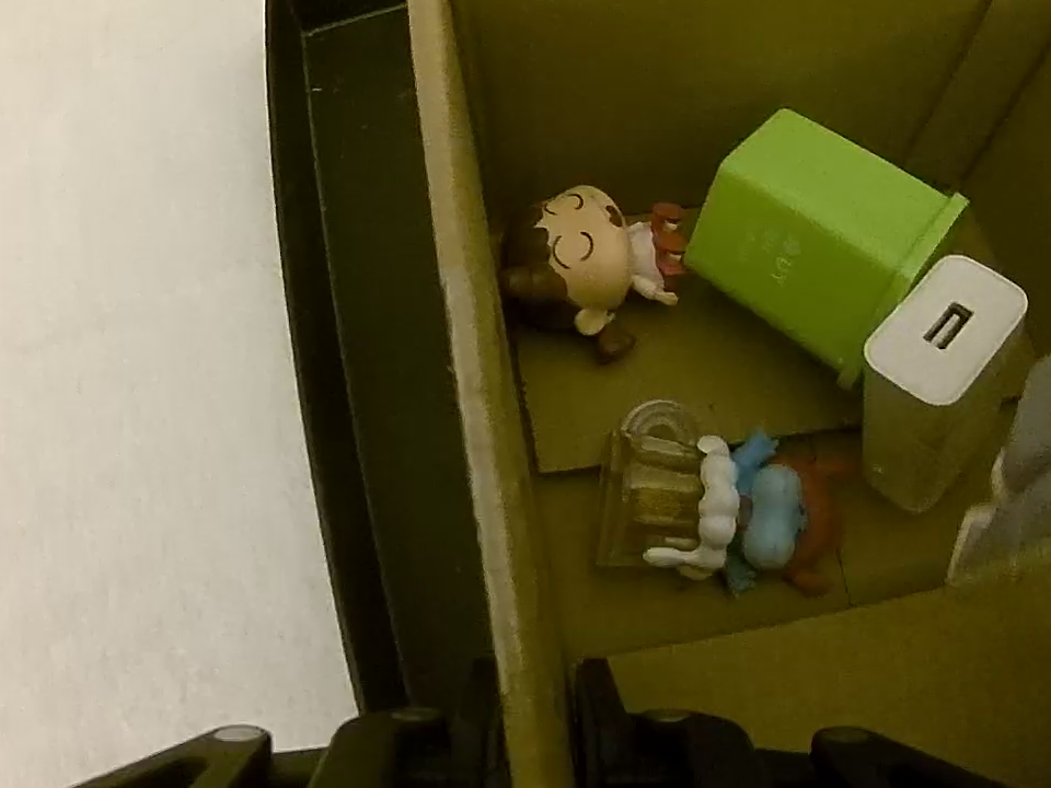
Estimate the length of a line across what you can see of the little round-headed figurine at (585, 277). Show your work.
Actual size ≈ 3.2 cm
Edges: (556, 329), (622, 213)
Size in the image = √((622 - 556)² + (329 - 213)²) = 133 px
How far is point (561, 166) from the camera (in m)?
0.186
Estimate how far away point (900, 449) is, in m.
0.163
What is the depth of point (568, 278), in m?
0.180
